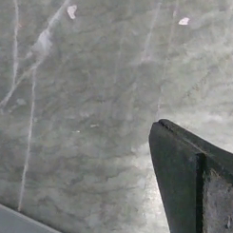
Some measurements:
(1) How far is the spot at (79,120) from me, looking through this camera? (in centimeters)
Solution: 27.3 cm.
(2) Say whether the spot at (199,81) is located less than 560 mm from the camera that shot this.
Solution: Yes.
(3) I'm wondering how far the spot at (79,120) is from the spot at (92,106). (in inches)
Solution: 0.6 in.
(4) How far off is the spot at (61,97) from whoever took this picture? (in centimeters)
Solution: 27.5 cm.
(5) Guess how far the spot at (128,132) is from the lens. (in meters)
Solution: 0.258 m.
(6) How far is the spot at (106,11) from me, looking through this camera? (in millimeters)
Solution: 240 mm.
